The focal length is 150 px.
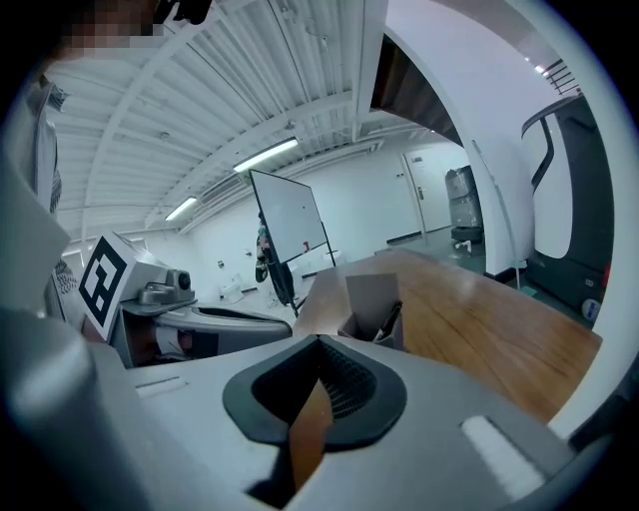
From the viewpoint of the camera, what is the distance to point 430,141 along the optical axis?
101.07 inches

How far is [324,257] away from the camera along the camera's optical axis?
3.278 m

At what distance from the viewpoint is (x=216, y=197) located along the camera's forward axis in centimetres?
290.5

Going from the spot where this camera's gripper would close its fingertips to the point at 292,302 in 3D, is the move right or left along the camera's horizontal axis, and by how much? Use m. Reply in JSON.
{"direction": "left", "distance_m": 0.243}

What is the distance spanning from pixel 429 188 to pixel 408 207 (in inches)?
27.47

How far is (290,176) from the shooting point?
3.188 metres

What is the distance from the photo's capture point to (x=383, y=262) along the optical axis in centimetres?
77.7

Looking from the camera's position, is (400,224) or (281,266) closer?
(281,266)

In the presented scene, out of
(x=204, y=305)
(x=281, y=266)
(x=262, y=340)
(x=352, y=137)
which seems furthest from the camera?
(x=352, y=137)

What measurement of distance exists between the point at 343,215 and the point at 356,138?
1598 millimetres

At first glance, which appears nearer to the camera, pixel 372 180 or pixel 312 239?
pixel 312 239

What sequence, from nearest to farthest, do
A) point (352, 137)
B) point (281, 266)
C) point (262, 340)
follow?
point (262, 340), point (281, 266), point (352, 137)

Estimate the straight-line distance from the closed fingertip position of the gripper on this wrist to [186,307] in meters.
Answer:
0.117

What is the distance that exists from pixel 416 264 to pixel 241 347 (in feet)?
2.283

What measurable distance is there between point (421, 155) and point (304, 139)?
104.73 inches

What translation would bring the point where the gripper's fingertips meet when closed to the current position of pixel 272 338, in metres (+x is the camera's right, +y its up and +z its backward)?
(-0.031, -0.013, -0.003)

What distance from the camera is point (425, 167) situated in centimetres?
273.7

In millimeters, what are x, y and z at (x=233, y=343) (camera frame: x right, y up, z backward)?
(-64, -64, -94)

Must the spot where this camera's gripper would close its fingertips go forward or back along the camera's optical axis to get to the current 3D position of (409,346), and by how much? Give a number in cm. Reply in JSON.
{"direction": "forward", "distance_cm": 12.9}

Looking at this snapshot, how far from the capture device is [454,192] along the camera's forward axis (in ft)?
5.152

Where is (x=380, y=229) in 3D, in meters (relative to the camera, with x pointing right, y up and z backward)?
(1.360, 0.619, -3.219)

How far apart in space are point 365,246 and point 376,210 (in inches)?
33.14

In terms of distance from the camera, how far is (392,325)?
18.8 cm

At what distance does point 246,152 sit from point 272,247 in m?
2.236

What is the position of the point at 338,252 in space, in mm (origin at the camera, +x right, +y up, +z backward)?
(405, 100, -3222)

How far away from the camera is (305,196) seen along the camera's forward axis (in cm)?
191.2

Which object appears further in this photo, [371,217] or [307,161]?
[371,217]
